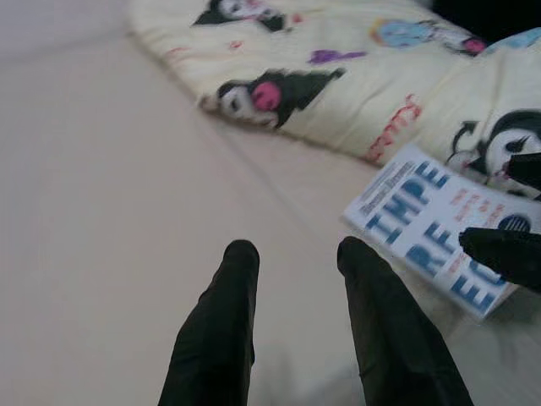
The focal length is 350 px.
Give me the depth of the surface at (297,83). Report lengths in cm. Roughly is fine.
49 cm

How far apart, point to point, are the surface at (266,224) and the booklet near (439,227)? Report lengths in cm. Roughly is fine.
22 cm

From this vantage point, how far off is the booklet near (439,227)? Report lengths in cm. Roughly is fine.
43 cm

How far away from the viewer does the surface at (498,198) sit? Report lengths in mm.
428 mm

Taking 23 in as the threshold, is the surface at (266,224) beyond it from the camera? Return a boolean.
false

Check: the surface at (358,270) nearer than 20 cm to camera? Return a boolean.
true

